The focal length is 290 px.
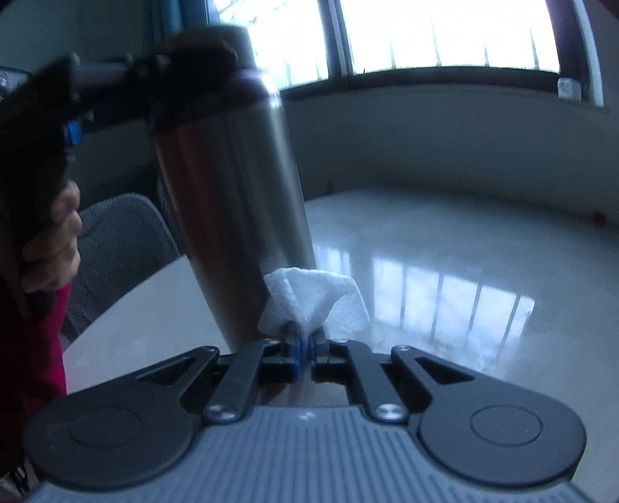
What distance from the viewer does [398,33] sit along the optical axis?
26.76 inches

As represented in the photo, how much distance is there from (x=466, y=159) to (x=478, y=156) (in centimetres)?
3.4

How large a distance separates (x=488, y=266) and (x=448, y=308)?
4.56 inches

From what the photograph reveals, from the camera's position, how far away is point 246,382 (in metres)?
0.07

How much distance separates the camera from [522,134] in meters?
0.48

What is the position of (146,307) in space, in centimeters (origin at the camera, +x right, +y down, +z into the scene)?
(-26.1, 5.9, 39.1)

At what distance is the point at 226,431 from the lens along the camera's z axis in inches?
1.98

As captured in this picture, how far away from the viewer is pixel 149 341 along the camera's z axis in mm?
318

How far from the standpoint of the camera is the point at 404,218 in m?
0.52

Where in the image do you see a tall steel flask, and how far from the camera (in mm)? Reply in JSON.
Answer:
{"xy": [232, 201], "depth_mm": 119}

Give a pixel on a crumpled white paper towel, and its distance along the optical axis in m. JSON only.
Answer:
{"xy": [313, 298], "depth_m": 0.129}

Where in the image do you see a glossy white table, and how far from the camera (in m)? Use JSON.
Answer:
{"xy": [445, 271], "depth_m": 0.350}

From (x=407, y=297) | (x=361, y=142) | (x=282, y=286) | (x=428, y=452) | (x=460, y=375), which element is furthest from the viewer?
(x=361, y=142)

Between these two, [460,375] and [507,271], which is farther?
[507,271]

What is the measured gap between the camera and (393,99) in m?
0.67

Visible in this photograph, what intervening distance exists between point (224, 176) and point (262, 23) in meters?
1.42

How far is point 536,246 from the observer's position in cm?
36.0

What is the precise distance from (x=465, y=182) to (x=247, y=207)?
2.233 feet

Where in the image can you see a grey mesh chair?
(120, 240)

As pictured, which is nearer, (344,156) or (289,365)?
(289,365)

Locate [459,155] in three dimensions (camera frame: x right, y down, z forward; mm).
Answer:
(359, -282, 611)
